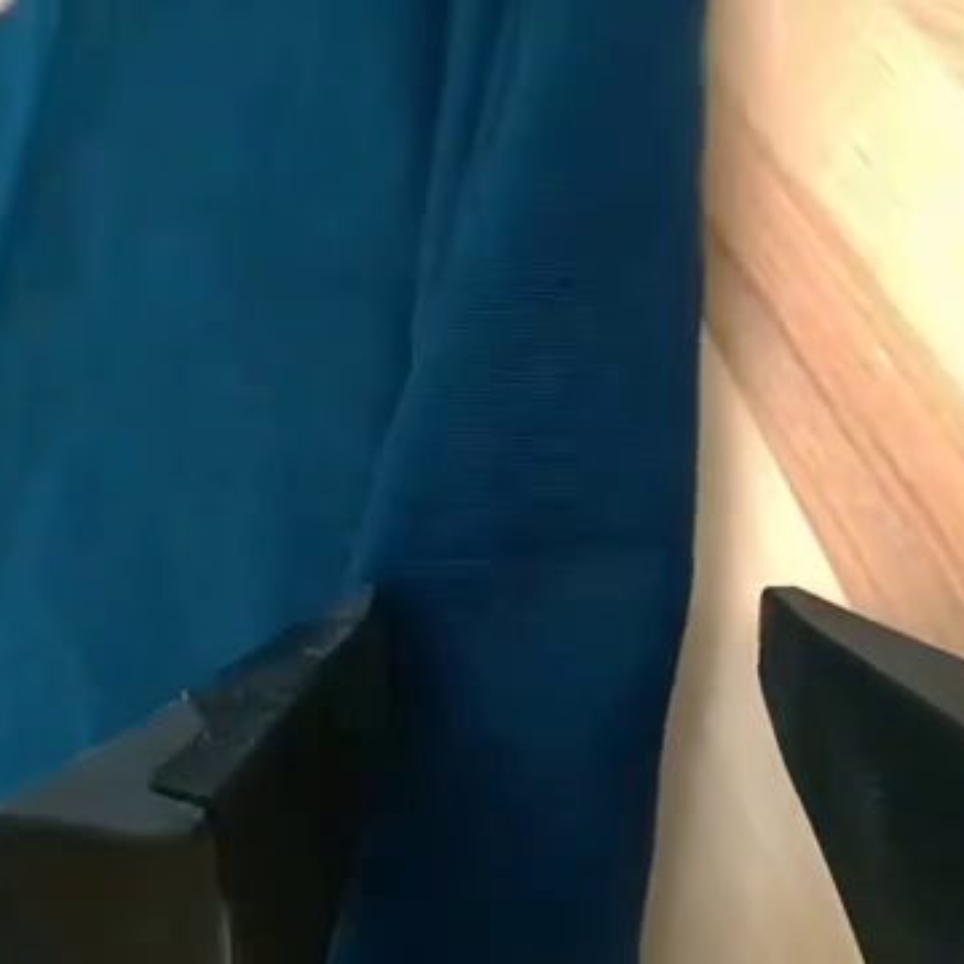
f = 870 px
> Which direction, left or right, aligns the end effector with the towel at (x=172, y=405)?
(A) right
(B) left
(B)
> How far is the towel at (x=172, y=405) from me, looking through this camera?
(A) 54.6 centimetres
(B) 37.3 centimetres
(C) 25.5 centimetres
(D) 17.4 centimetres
(D)
